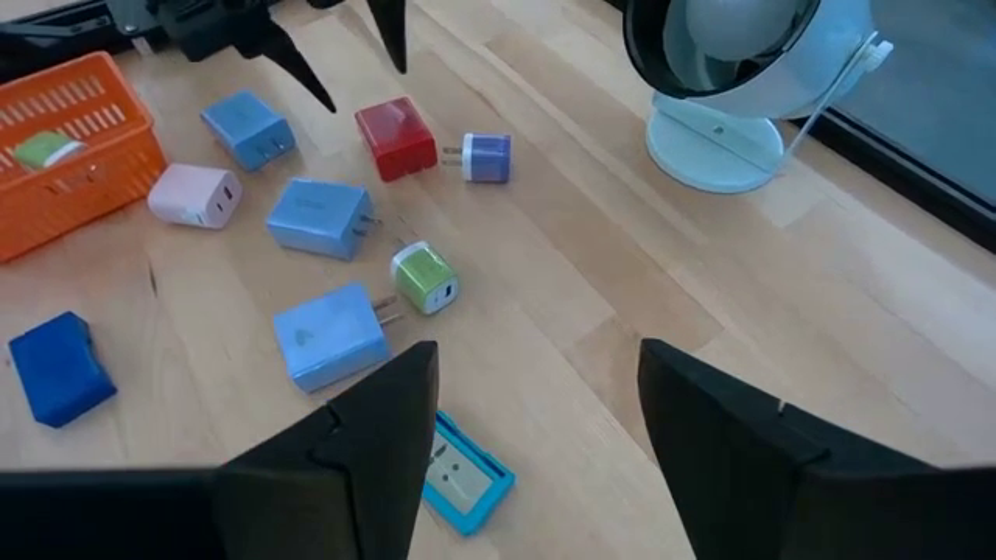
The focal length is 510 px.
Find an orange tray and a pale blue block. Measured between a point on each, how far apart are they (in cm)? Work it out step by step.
Orange tray: pixel (73, 100), depth ≈ 39.2 cm
Pale blue block: pixel (330, 333), depth ≈ 28.8 cm
Gap in the image plane ≈ 29.0 cm
Depth gap = 39.2 − 28.8 = 10.4 cm
Distance = √(gap in the image plane² + depth gap²) = √(29.0² + 10.4²) = 30.8 cm
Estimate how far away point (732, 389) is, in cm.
7.9
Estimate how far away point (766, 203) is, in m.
0.371
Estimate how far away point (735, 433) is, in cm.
7.0
